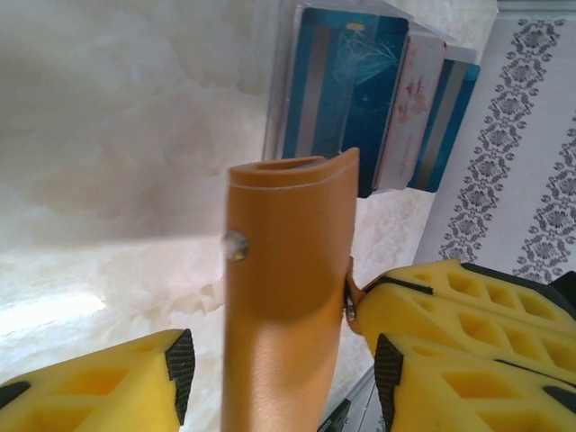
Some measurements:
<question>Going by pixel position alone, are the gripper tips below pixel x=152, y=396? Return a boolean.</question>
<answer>false</answer>
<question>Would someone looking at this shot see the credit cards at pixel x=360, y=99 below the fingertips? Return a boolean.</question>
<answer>false</answer>
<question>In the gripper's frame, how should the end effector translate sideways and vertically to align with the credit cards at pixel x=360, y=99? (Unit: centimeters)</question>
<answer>right by 3.9 cm, up by 4.7 cm</answer>
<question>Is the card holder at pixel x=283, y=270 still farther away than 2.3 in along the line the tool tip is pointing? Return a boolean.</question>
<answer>false</answer>
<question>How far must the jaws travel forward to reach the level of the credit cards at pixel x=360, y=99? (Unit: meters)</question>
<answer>0.125 m</answer>
